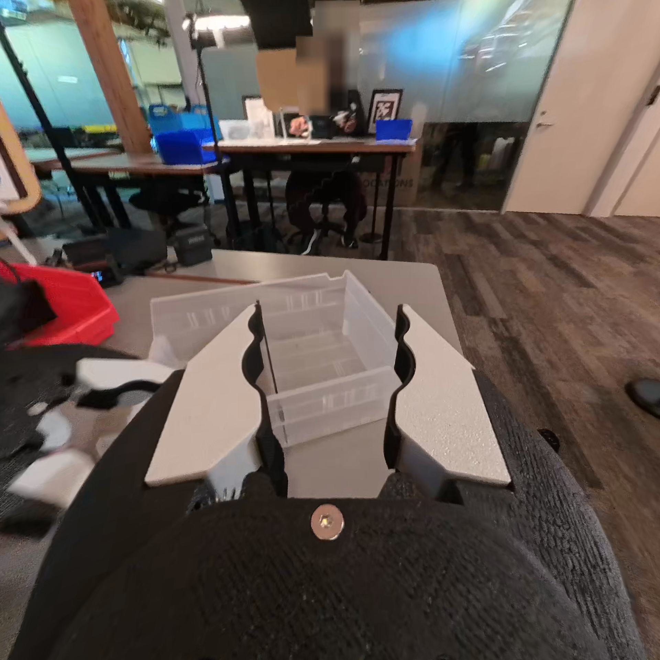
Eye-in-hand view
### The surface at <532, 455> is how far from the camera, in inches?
Approx. 2.6 in.

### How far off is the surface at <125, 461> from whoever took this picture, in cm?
Approx. 6.4 cm.

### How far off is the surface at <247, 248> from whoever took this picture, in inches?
Approx. 81.4 in.

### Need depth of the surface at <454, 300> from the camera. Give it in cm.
Approx. 187.4 cm.

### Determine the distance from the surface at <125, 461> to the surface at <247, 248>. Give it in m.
Approx. 2.178 m.

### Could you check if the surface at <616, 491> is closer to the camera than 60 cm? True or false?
False.

